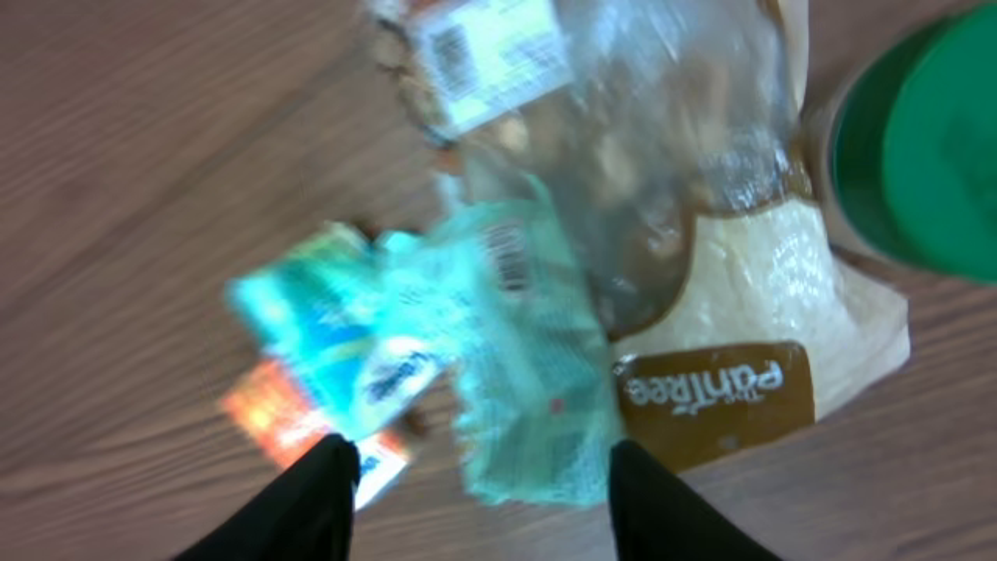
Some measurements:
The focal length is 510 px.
Am I, at my fingertips, closer than 16 cm to the teal packet @ (486, 290)?
Yes

